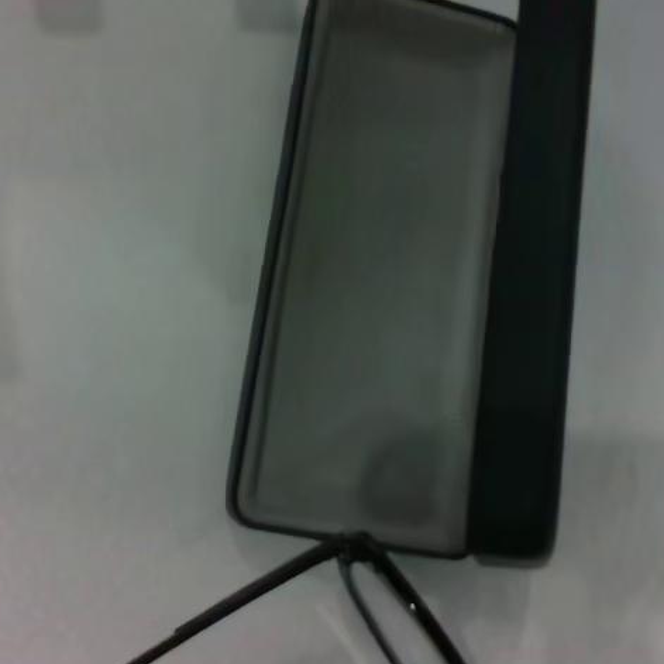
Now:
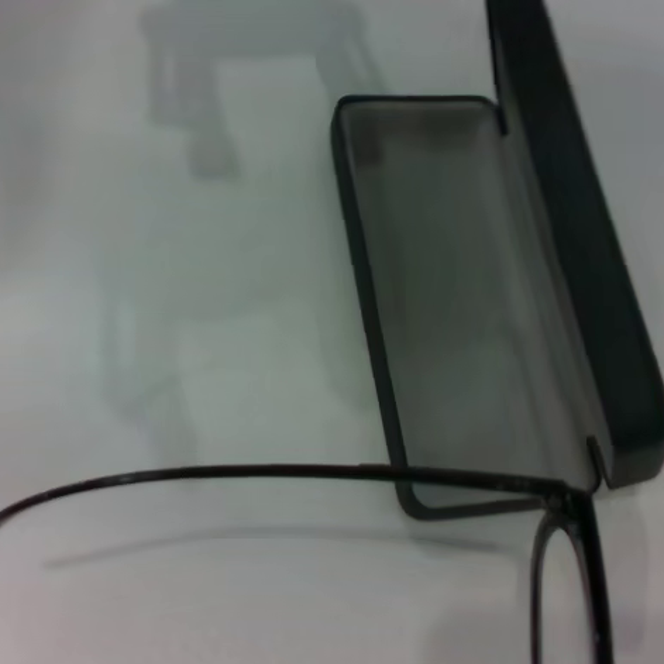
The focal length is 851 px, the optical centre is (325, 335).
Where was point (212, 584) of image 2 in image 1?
[65, 584]
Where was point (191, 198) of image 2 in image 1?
[88, 78]
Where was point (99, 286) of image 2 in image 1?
out of view
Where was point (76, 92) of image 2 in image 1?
out of view
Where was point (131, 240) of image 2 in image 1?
[2, 129]
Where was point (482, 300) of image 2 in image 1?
[445, 253]
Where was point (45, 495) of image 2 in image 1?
out of view
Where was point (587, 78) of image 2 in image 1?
out of view
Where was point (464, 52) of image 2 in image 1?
out of view
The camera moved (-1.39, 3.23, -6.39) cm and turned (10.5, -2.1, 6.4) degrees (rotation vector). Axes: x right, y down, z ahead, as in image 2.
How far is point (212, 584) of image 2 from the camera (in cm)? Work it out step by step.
Same point in image 1: (65, 584)
Lens distortion: small
Without the rotation = (65, 584) rotated by (-10.5, 2.1, -6.4) degrees = (120, 790)
Parallax in y = 790 − 584 = 206 px
Pixels from centre = 790 − 335 = 455 px
Depth = (focal length × move down − pixels from centre × move ahead) / parallax = (851 × 3.23 − 455 × (-6.39)) / 206 = (2748.73 − (-2907.45)) / 206 = 5656.18 / 206 = 27.5 cm
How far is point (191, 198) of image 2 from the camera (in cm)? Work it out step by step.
Same point in image 1: (88, 78)
Lens distortion: small
Without the rotation = (88, 78) rotated by (-10.5, 2.1, -6.4) degrees = (111, 267)
Parallax in x = 111 − 191 = -80 px
Pixels from centre = 111 − 325 = -214 px
Depth = (focal length × move right − pixels from centre × move ahead) / parallax = (851 × (-1.39) − (-214) × (-6.39)) / (-80) = (-1182.89 − 1367.46) / (-80) = -2550.35 / (-80) = 31.9 cm
